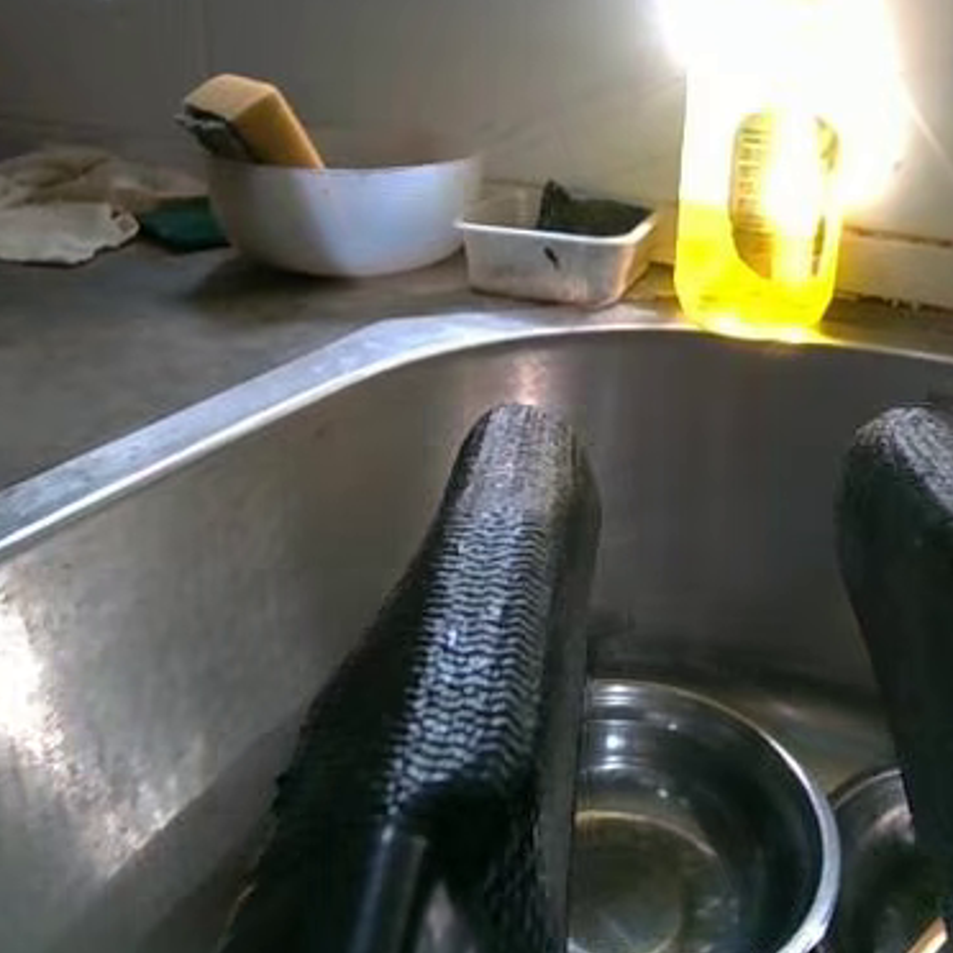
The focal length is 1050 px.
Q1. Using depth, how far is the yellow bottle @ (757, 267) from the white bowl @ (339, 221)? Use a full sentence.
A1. Going straight from the yellow bottle @ (757, 267) to the white bowl @ (339, 221) covers 18.8cm.

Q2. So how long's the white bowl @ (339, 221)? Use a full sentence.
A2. Taking its longest dimension, the white bowl @ (339, 221) measures about 11.3cm.

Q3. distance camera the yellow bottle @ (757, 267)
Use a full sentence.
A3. Relative to the camera, the yellow bottle @ (757, 267) sits at a depth of 44.5cm.

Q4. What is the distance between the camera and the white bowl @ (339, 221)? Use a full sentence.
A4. From where the picture was taken, the white bowl @ (339, 221) is about 46.9cm away.

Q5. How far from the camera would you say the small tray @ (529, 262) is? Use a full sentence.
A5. The estimated depth of the small tray @ (529, 262) from the camera is 47.2cm.

